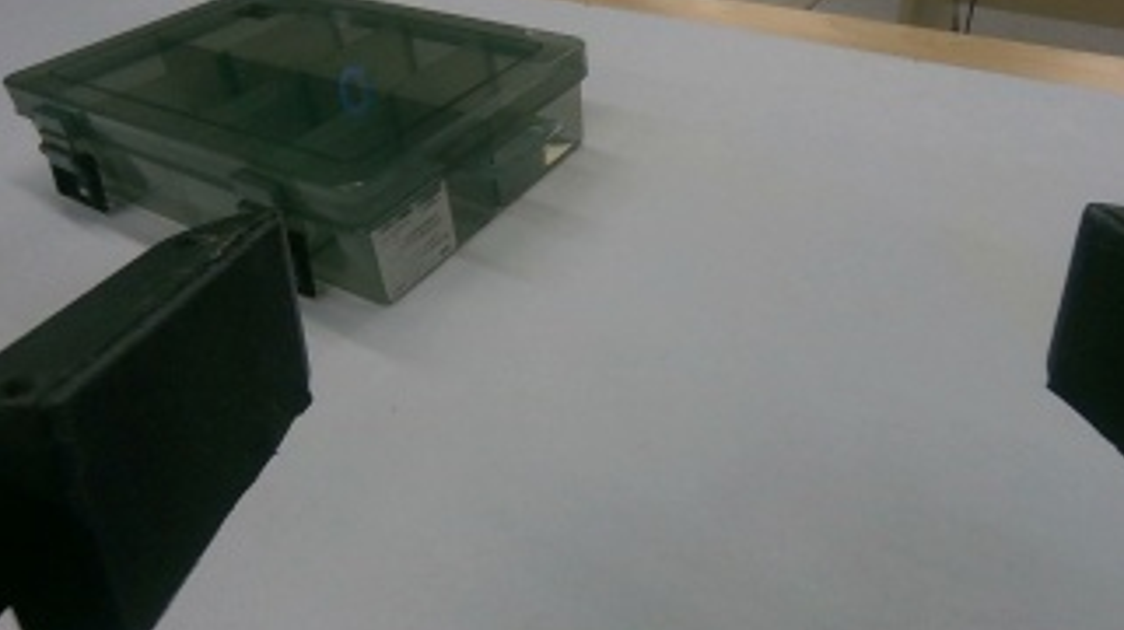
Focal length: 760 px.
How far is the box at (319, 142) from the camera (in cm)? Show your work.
True size ~ 21.1 cm
Edges: (7, 88), (538, 181)
Apparent size = sqrt((538 - 7)**2 + (181 - 88)**2) = 539 px
Distance = focal length * true size / apparent size = 760 * 21.1 / 539 = 29.8 cm
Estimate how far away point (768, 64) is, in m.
0.398
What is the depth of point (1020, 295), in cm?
24.3
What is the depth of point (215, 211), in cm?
26.9
